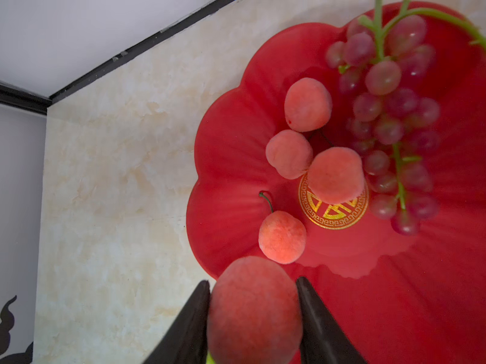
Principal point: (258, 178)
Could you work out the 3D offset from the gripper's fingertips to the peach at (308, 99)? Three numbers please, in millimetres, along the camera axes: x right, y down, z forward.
(44, -105, 66)

